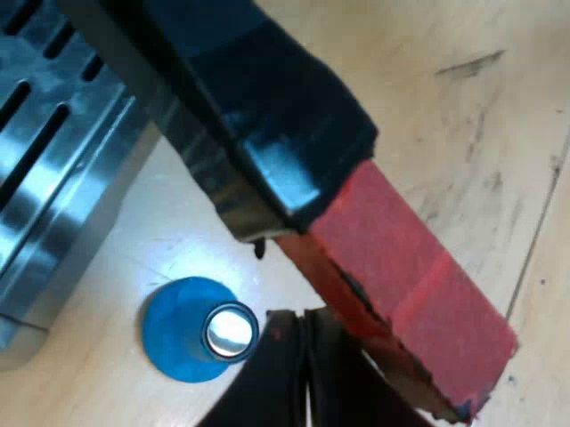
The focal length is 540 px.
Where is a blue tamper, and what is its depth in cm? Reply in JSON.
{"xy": [191, 332], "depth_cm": 21.5}
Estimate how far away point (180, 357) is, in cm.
24.7
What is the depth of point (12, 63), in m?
0.205
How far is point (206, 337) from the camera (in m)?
0.203
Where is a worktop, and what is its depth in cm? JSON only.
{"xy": [463, 107], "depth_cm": 36.2}
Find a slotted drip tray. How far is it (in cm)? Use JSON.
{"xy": [53, 169], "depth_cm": 20.5}
